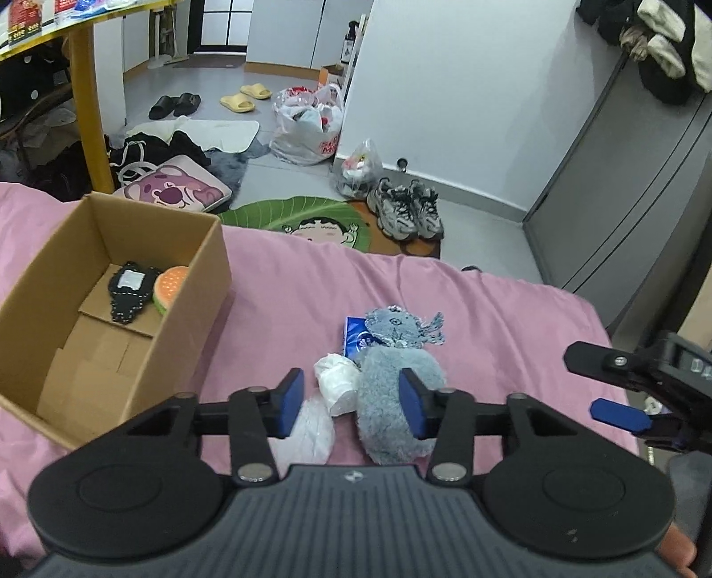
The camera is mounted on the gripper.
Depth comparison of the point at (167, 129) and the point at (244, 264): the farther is the point at (167, 129).
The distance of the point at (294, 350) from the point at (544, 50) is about 1.288 metres.
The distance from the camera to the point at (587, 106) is 0.901 metres.
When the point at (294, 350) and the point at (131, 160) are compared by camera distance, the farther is the point at (131, 160).
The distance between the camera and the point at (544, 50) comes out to 0.778 metres.
